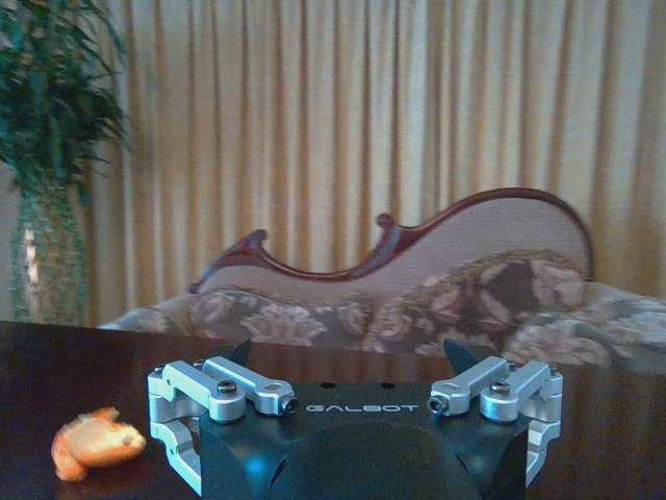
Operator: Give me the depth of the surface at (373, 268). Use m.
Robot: Looks like 1.73 metres.
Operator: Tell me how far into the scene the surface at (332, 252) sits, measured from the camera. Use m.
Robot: 2.30 metres from the camera.
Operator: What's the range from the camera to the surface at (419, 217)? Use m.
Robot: About 2.12 metres from the camera.
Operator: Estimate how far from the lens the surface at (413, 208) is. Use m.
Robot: 2.14 metres from the camera.
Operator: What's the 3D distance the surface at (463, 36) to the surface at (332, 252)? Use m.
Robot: That's roughly 1.31 metres.
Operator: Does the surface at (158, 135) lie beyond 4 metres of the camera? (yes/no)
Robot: No
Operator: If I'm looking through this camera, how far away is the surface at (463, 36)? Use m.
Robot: Somewhere near 2.06 metres.
